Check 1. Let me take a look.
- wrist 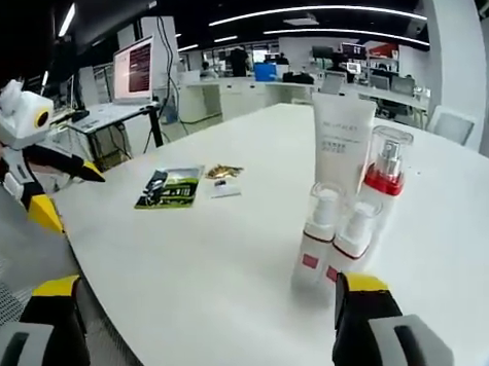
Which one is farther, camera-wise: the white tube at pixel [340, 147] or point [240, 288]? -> point [240, 288]
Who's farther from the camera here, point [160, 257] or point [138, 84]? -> point [138, 84]
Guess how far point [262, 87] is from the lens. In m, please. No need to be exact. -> 2.54 m
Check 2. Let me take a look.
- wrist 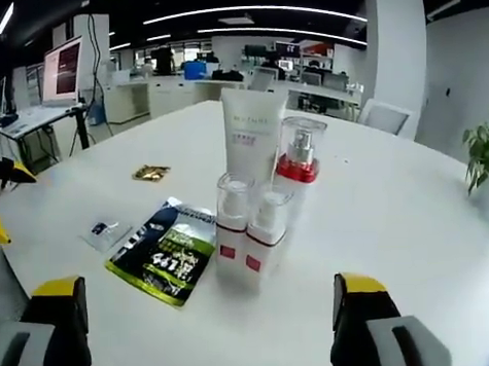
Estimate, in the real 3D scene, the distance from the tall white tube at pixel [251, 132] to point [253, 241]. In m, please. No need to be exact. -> 0.10 m
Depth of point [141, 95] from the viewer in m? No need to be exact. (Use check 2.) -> 3.39 m
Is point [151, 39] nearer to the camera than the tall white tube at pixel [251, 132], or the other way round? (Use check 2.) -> the tall white tube at pixel [251, 132]
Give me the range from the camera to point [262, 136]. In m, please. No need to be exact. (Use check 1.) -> 0.67 m
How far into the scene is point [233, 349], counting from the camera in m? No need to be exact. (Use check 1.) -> 0.16 m
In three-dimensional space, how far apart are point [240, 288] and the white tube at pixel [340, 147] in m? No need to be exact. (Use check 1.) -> 0.18 m
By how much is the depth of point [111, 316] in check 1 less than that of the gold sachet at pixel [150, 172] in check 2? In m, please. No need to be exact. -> 0.25 m
